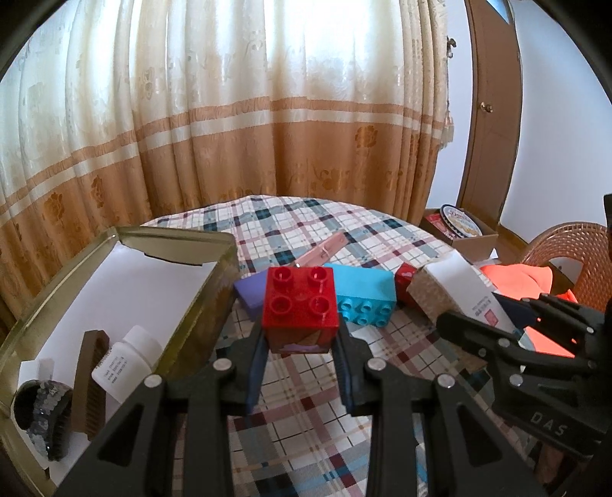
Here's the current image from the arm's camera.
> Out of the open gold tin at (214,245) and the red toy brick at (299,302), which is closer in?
The red toy brick
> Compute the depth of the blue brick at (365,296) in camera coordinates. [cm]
17.3 centimetres
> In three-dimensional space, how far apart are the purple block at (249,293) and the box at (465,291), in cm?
16.6 centimetres
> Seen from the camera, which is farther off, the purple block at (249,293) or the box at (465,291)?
The purple block
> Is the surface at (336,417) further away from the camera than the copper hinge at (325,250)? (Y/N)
N
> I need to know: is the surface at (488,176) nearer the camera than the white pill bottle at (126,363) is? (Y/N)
N
